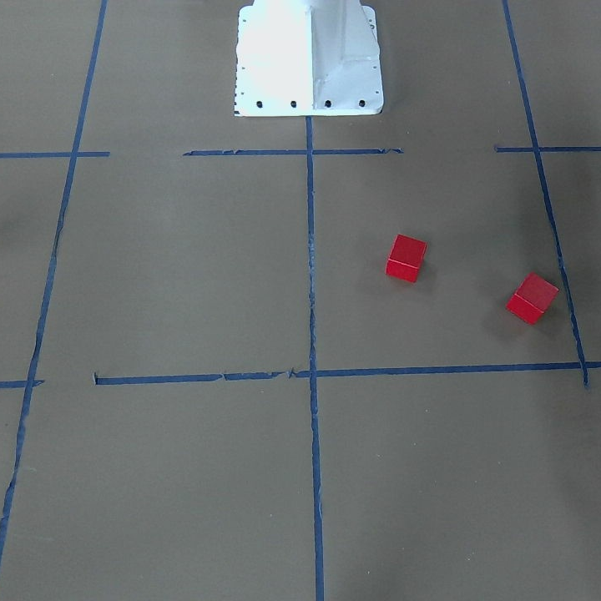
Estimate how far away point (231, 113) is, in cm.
102.6
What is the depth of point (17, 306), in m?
0.86
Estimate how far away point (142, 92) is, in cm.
102.8
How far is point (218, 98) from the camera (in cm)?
103.7
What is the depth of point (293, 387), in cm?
82.3
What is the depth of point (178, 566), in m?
0.73
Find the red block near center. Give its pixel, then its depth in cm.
(406, 259), 86.2 cm
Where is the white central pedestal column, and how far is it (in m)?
(294, 57), 1.002 m
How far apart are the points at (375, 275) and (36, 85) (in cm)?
70.3
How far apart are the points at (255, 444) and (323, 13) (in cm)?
67.5
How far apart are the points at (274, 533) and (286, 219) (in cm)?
47.6
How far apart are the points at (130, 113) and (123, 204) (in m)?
0.19
